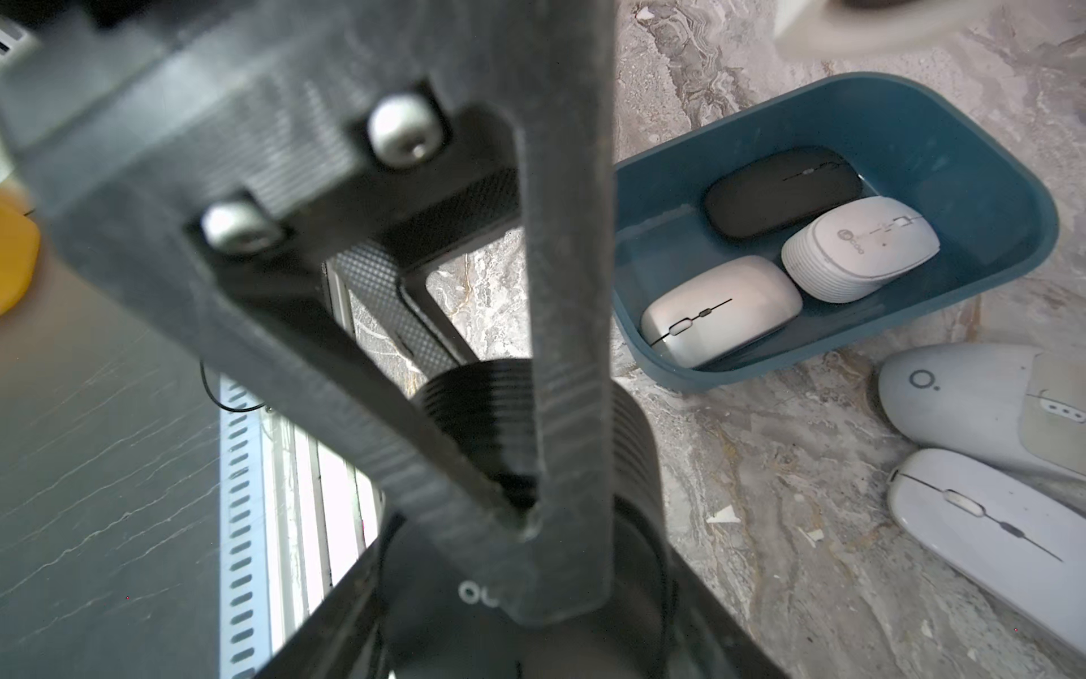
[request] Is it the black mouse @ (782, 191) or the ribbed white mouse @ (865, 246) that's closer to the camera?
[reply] The ribbed white mouse.
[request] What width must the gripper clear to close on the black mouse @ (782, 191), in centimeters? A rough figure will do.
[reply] 6cm.
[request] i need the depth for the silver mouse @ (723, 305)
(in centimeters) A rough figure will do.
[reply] 26cm.
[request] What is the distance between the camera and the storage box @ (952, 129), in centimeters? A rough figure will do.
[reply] 24cm.
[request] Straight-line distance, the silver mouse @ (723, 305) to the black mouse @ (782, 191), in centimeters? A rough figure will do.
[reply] 11cm.
